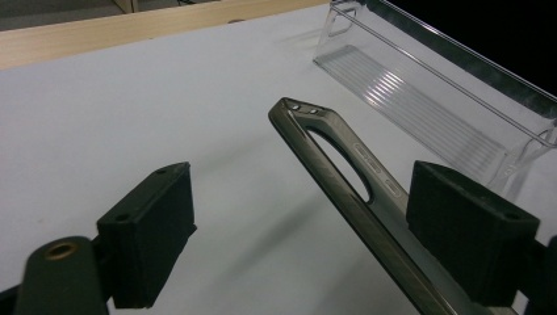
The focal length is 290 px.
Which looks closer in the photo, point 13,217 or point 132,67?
point 13,217

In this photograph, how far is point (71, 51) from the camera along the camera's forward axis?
315mm

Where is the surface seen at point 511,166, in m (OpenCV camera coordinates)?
(0.231, 0.008, 0.280)

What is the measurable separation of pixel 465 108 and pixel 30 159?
0.406 metres

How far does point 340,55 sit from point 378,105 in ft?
0.270

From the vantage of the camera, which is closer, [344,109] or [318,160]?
[318,160]

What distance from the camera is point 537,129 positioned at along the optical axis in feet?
0.976

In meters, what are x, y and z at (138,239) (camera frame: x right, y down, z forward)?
(-0.032, 0.019, 0.065)

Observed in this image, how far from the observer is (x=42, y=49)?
0.306m

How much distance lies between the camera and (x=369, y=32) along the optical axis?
30.6 cm

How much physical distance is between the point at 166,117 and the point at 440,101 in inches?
11.68

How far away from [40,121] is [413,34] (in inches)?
15.50

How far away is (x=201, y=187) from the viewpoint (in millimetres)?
226

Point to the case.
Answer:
[342,180]

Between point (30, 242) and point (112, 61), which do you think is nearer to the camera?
point (30, 242)

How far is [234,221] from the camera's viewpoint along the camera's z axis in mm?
214

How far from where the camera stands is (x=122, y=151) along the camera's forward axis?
0.751 feet

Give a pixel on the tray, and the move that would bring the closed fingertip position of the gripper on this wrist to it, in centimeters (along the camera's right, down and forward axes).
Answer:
[427,99], offset (16.4, -7.6, 21.6)

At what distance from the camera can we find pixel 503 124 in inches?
11.44
